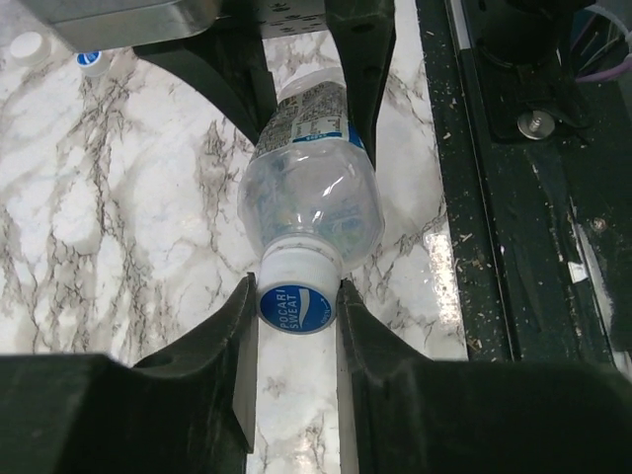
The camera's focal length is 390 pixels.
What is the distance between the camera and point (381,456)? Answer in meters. 0.057 meters.
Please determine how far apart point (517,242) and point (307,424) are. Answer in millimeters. 213 millimeters.
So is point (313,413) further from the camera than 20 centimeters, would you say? Yes.
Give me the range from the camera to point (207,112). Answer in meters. 0.383 meters.
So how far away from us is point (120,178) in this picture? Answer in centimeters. 36.6 centimeters.
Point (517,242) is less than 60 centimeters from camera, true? Yes.
